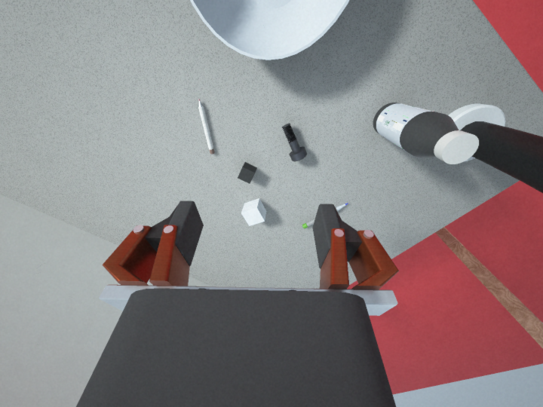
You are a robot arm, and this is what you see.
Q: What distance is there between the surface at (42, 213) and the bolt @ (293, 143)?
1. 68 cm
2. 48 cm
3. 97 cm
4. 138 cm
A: 1
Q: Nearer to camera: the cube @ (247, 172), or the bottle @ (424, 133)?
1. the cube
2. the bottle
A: 2
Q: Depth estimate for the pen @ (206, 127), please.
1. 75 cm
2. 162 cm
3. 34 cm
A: 3
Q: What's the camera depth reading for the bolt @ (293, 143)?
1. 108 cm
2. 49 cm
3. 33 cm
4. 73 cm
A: 3
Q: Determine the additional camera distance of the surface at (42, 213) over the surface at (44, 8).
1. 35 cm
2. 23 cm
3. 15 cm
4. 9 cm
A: 2
